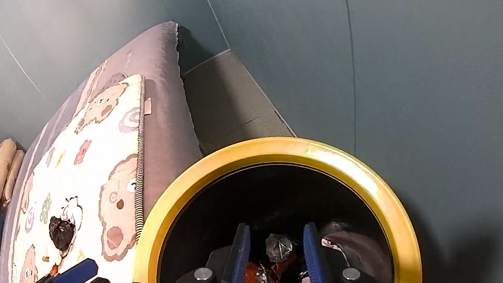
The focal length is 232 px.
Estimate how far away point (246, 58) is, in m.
1.112
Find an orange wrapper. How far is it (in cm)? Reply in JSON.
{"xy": [254, 277], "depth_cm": 31.5}
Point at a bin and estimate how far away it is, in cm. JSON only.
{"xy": [352, 162], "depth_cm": 20.6}
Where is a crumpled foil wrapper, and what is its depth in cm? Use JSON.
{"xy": [278, 247], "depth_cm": 37.2}
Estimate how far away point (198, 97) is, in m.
1.331
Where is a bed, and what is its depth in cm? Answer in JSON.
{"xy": [82, 167], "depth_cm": 40.1}
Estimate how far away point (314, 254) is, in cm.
9.6
